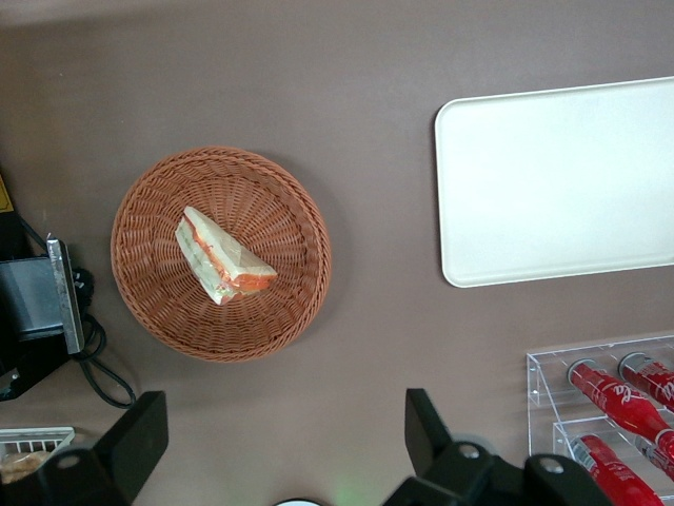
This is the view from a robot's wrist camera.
Measured against the cream tray at pixel x=558, y=179, the sandwich falls to the left in the image.
The photo shows the round reddish-brown basket at pixel x=142, y=306, relative to the cream tray at pixel x=558, y=179, on the left.
The round reddish-brown basket at pixel x=142, y=306 is the target; the vertical direction the cream tray at pixel x=558, y=179 needs to travel in the image is down.
Looking at the image, the sandwich is positioned relative to the cream tray at pixel x=558, y=179 in this vertical direction: down.
